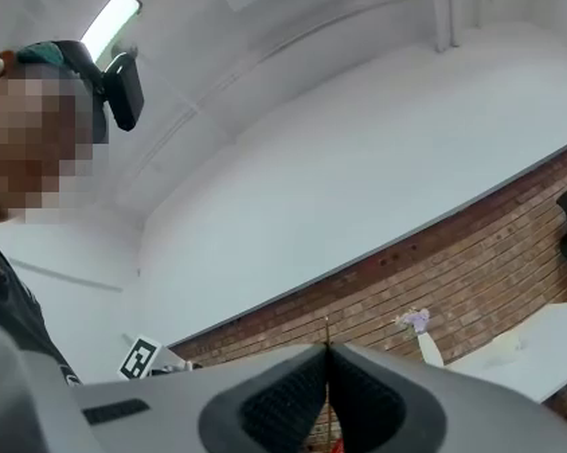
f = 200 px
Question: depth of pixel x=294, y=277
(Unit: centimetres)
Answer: Around 115.3 centimeters.

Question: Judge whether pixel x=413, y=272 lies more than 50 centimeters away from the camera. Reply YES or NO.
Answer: YES.

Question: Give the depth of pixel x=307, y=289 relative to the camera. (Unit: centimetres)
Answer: About 123.6 centimeters from the camera.

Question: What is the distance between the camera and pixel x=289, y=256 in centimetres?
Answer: Somewhere near 122.5 centimeters.

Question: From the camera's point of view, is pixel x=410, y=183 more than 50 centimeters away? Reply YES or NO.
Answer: YES.

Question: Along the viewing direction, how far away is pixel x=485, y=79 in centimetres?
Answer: Around 89.1 centimeters.

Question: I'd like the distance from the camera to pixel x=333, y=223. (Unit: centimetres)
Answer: Pixel x=333, y=223 sits about 113.8 centimeters away.

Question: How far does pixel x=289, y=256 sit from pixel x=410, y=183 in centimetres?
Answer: Around 82.1 centimeters, point to point.

